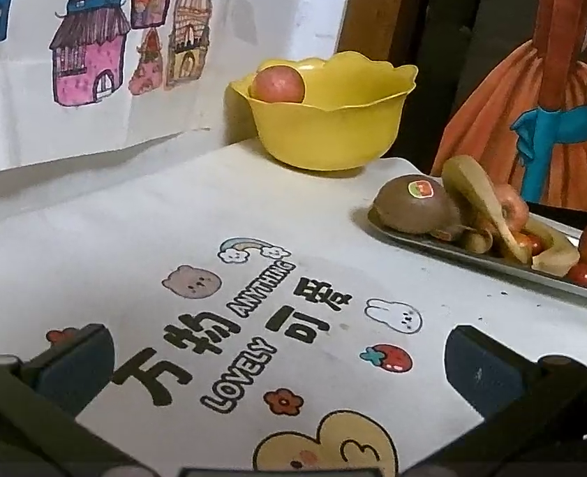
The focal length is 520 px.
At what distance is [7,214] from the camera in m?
0.315

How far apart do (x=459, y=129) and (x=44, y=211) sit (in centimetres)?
85.1

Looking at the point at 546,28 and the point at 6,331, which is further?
the point at 546,28

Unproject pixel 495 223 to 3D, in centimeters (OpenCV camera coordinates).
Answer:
(17.7, -1.2, 43.1)

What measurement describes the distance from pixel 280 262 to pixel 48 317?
175mm

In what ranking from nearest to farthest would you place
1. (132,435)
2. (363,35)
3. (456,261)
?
1. (132,435)
2. (456,261)
3. (363,35)

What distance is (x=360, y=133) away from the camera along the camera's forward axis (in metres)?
0.541

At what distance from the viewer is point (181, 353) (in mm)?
251

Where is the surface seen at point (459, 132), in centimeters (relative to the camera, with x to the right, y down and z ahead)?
(33.6, -21.0, 99.2)

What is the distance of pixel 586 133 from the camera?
1.060 metres

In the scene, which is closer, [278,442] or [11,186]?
[278,442]

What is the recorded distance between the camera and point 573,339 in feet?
1.156

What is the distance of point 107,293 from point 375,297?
17.8 centimetres

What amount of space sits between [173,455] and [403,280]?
24.4 cm

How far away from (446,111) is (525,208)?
529mm

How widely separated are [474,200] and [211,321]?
273 millimetres

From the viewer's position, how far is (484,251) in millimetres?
457

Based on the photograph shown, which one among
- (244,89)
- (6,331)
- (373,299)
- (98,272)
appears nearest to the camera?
(6,331)

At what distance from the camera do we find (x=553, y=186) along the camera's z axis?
1.102 m

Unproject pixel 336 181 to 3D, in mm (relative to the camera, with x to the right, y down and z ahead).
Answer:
(49, -65, 585)

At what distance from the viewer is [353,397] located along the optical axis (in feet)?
0.824

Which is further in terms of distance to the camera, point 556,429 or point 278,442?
point 278,442

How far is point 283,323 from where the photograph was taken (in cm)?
30.1
